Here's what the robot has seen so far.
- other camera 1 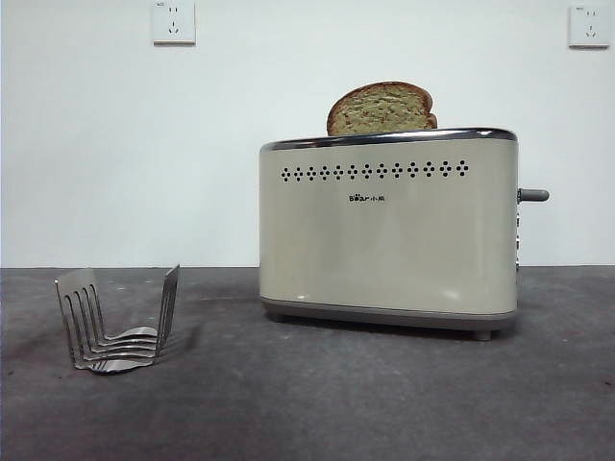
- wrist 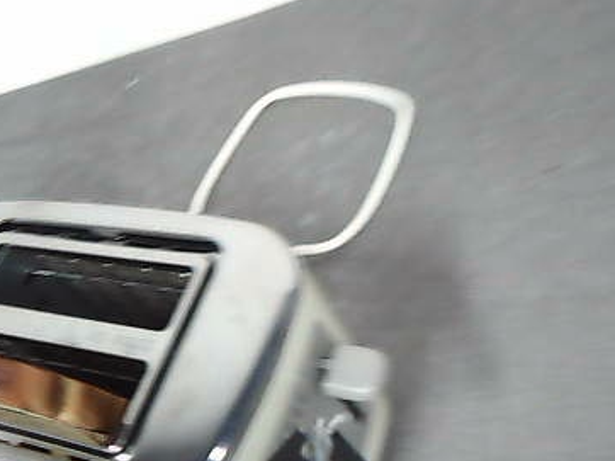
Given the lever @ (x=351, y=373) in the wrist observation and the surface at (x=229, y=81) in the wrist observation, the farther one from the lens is the surface at (x=229, y=81) in the wrist observation.
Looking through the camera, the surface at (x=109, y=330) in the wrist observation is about 15 in away.
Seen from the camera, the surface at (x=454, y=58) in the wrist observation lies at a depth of 26 in.
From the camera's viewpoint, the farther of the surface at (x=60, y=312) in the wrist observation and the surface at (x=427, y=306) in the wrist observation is the surface at (x=427, y=306) in the wrist observation.
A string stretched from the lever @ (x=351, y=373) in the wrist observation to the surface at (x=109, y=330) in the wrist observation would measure 5 in.
